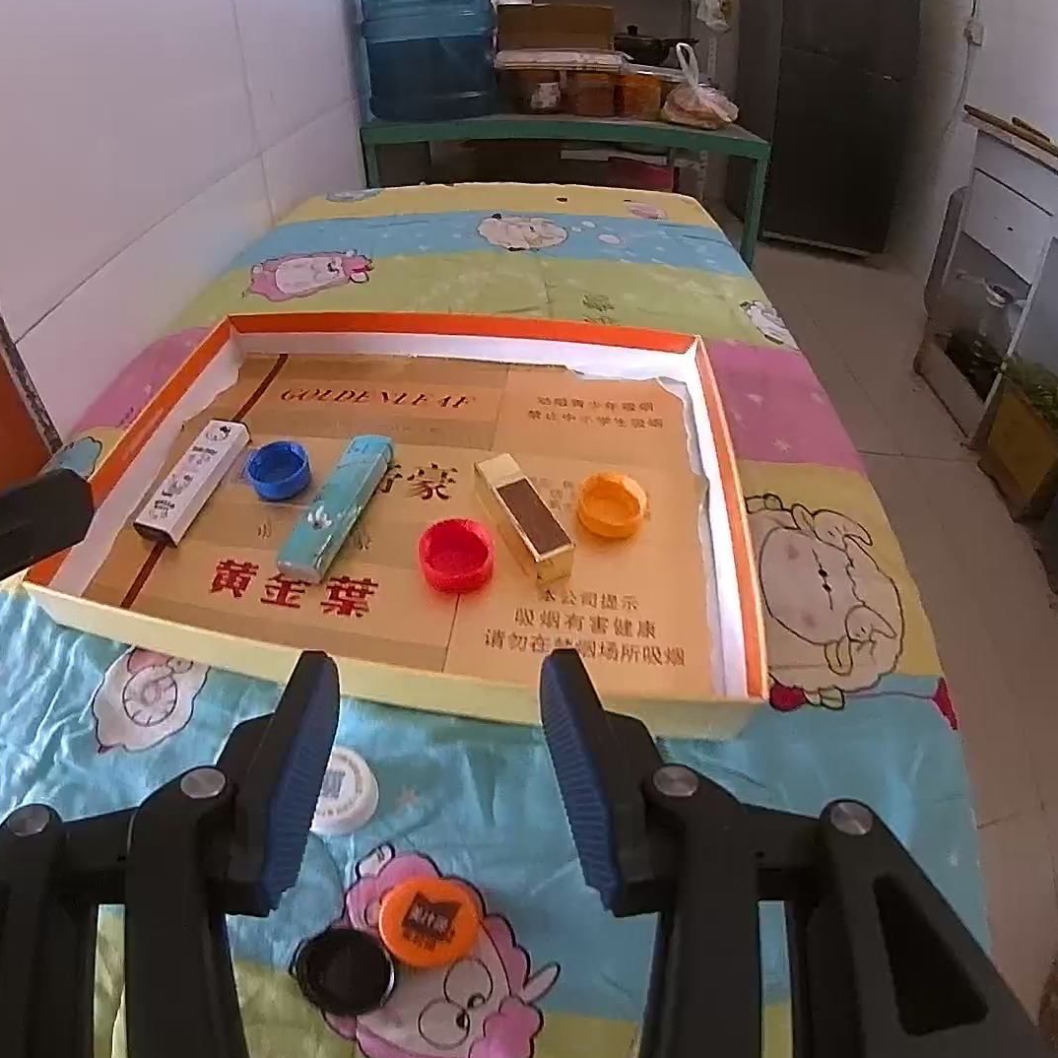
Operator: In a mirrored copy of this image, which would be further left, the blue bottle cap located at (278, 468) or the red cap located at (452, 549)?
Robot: The red cap.
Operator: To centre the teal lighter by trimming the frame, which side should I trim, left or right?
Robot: Right.
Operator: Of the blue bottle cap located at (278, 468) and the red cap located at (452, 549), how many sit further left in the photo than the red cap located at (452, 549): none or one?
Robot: One.
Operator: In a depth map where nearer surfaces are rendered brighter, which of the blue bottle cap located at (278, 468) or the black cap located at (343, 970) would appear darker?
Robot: The blue bottle cap.
